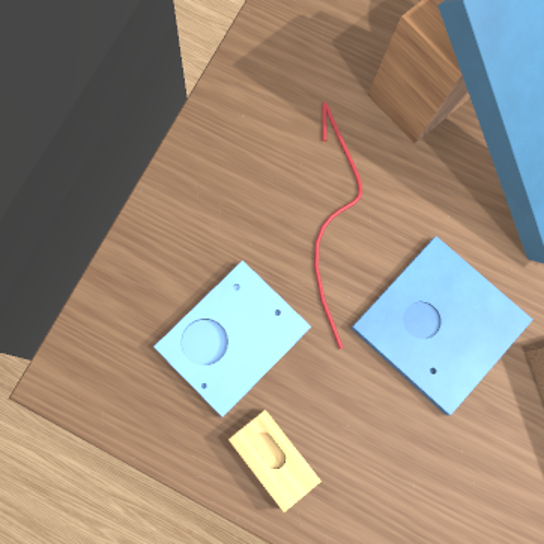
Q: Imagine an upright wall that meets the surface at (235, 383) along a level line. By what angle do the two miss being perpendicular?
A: 0°
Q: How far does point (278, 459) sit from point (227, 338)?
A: 11 cm
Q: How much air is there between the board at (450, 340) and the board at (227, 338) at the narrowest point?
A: 4 cm
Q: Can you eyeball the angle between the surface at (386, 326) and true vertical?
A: 90°
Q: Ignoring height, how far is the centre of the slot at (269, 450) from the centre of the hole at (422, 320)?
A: 18 cm
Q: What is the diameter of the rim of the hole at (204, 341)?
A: 4 cm
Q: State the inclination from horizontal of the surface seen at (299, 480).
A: 0°
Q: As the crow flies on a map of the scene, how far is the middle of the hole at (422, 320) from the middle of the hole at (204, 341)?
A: 20 cm
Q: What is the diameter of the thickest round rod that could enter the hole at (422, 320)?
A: 3 cm
